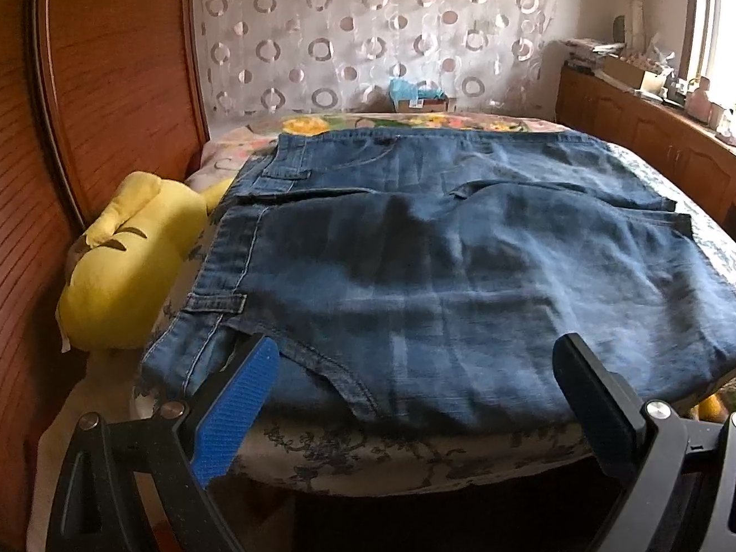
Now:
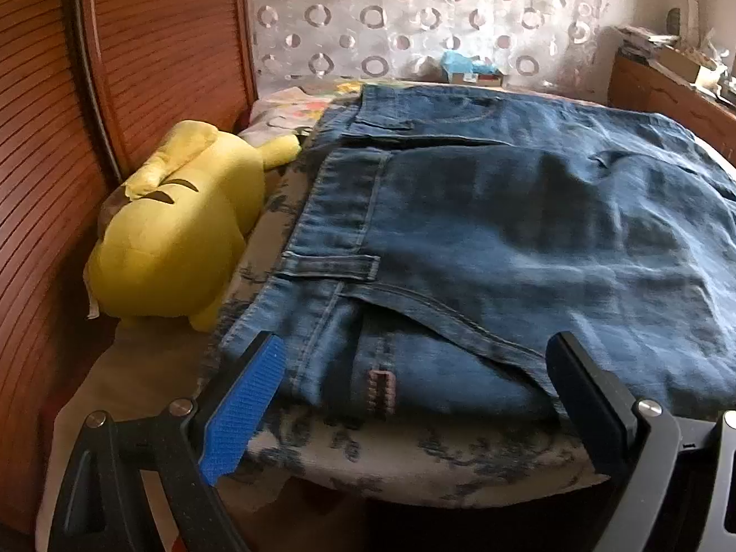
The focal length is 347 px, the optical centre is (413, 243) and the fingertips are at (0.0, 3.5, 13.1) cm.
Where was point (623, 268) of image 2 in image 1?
[452, 295]
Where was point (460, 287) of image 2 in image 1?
[295, 317]
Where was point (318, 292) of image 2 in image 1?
[206, 322]
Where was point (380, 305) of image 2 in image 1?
[242, 331]
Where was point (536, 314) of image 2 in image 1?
[358, 337]
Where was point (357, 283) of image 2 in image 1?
[231, 315]
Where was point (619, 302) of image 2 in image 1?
[444, 325]
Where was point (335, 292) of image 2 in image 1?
[216, 322]
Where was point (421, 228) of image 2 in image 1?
[284, 270]
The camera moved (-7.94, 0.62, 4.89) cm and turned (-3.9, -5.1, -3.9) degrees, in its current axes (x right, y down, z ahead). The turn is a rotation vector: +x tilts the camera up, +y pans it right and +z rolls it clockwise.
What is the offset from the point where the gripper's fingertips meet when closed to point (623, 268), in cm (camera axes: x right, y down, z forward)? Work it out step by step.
Match in image 1: (452, 295)
Lens distortion: too large to triangulate
Estimated depth ≈ 17.6 cm
Right of the camera ≈ 12.3 cm
Down from the camera ≈ 1.5 cm
From the fingertips = (right, down, depth) − fingertips = (12.3, 1.5, 17.6) − (0.0, 3.5, 13.1) = (12.3, -2.0, 4.5) cm
Between the fingers? no
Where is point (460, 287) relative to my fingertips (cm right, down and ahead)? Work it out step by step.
Match in image 1: (295, 317)
Lens distortion: too large to triangulate
Estimated depth ≈ 16.6 cm
Right of the camera = (x − centre x) × depth ÷ focal length = (460 − 413) × 16.6 ÷ 347 = 2.2 cm
Down from the camera = (y − centre y) × depth ÷ focal length = (287 − 243) × 16.6 ÷ 347 = 2.1 cm
From the fingertips = (right, down, depth) − fingertips = (2.2, 2.1, 16.6) − (0.0, 3.5, 13.1) = (2.2, -1.4, 3.5) cm
Between the fingers? no
